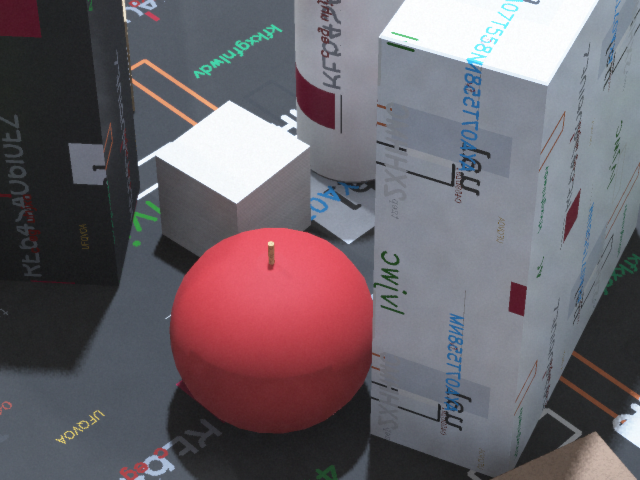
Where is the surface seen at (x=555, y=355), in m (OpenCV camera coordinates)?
(0.097, 0.047, 0.777)

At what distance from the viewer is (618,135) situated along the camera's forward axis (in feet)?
2.493

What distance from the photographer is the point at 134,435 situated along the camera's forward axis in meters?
0.782

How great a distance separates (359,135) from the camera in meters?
0.864

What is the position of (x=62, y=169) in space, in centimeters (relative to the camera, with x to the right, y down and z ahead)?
(-10.8, -3.0, 79.5)

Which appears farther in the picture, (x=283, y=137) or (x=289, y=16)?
(x=289, y=16)

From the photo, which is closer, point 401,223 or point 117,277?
point 401,223

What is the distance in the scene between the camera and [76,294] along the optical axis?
84.0 cm

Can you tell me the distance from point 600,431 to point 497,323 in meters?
0.105

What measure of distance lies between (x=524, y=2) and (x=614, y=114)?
0.106 m

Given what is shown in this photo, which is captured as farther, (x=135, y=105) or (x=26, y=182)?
(x=135, y=105)

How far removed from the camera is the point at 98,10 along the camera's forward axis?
75.8 cm

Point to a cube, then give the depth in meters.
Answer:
[232,180], 0.821 meters

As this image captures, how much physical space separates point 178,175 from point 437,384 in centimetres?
16.3

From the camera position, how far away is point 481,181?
0.659 metres

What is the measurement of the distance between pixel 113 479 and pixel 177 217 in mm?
137

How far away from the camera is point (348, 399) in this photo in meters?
0.761

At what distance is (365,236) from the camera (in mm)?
865
